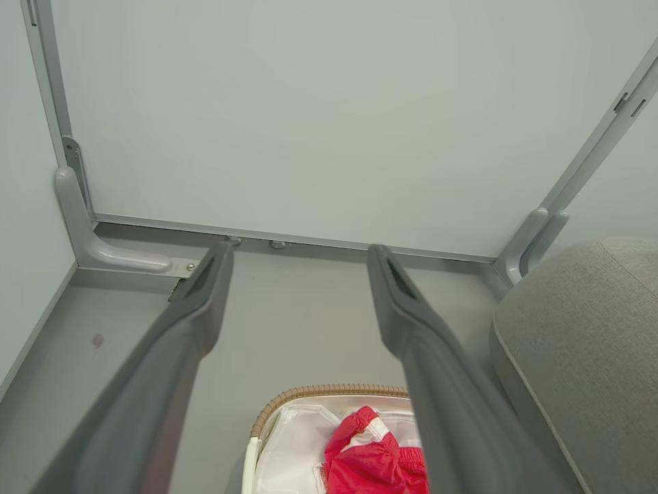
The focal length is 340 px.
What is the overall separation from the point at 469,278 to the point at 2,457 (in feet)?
3.227

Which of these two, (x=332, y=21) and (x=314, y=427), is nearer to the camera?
(x=314, y=427)

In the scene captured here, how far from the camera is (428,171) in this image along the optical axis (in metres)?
0.686

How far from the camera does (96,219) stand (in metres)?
0.622

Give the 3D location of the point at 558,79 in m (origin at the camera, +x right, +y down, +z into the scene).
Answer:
(0.405, -0.296, 0.610)

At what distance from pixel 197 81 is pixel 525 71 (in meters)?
0.552

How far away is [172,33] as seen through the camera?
446 millimetres

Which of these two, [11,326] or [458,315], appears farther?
[458,315]

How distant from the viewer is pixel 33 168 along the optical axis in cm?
37.0

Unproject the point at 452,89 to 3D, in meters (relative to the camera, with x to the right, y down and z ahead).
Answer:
(0.211, -0.272, 0.586)

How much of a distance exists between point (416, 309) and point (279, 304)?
0.620m

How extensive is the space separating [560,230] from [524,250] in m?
0.091

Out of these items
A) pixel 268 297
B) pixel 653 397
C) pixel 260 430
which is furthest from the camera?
pixel 268 297

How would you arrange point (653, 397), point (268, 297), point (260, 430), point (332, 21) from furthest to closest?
point (268, 297)
point (332, 21)
point (653, 397)
point (260, 430)

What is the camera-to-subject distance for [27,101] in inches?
13.33

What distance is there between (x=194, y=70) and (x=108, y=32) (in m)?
0.128

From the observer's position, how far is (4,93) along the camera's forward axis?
29.9cm

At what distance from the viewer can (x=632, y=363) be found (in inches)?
16.68

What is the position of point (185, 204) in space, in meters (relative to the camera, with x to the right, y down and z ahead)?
(-0.286, -0.085, 0.638)

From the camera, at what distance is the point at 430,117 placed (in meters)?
0.612

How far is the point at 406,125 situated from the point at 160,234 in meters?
0.576

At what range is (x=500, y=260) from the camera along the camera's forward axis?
0.884 meters

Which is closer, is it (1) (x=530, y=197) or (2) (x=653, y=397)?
(2) (x=653, y=397)
